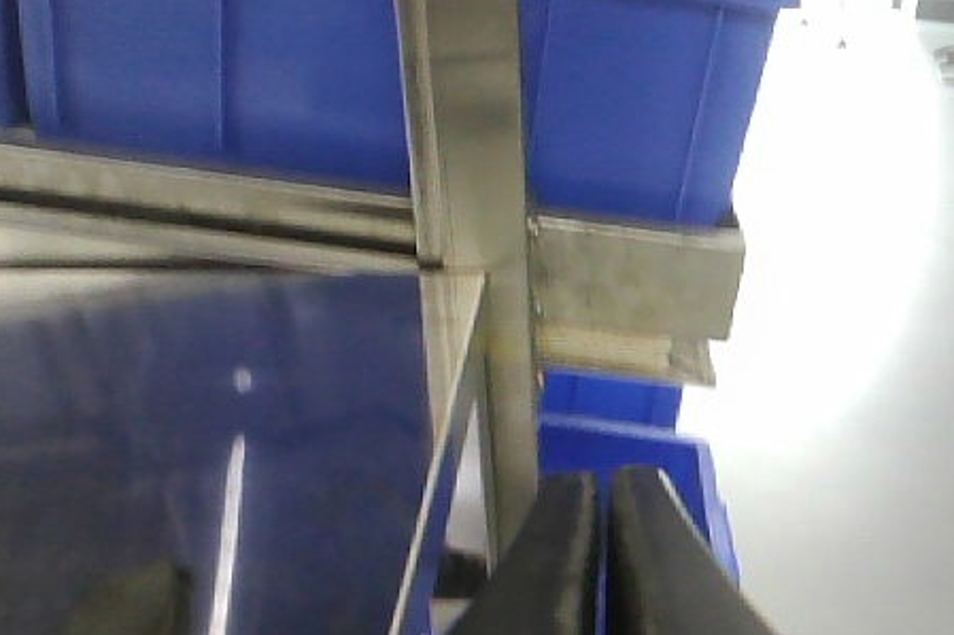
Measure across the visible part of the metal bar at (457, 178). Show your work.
Real size: about 6.0 cm
Edge pixels: (415, 182), (523, 174)
Apparent size = sqrt((523 - 415)^2 + (182 - 174)^2) = 108 px
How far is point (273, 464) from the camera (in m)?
0.42
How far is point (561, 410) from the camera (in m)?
1.21
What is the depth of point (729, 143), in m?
0.69
